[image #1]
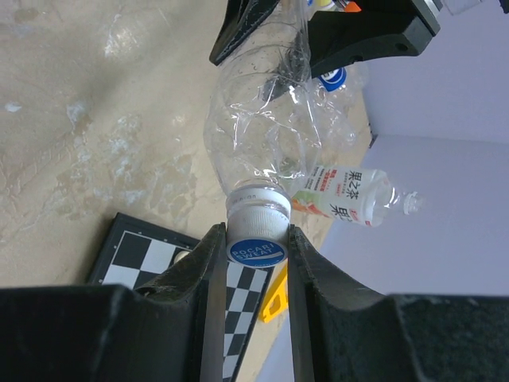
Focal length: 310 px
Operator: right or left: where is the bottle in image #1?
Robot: right
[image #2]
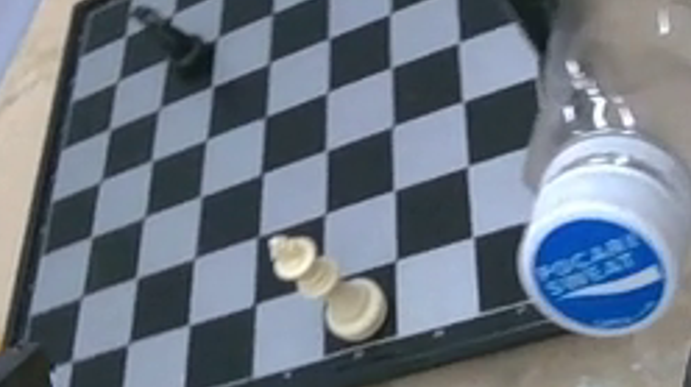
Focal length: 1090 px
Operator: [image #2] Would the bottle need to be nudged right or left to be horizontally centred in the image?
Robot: left
